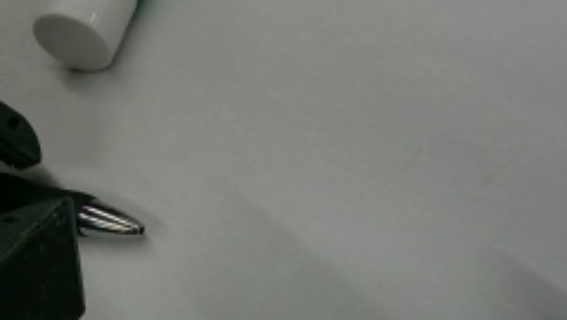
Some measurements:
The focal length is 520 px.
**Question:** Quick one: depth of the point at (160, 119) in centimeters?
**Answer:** 15.9 cm.

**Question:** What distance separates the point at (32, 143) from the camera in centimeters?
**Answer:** 14.0 cm.

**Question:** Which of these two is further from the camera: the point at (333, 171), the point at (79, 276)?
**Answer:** The point at (333, 171).

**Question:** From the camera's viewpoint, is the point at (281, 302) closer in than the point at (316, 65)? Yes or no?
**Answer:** Yes.

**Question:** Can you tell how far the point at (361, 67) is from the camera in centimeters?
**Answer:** 15.5 cm.

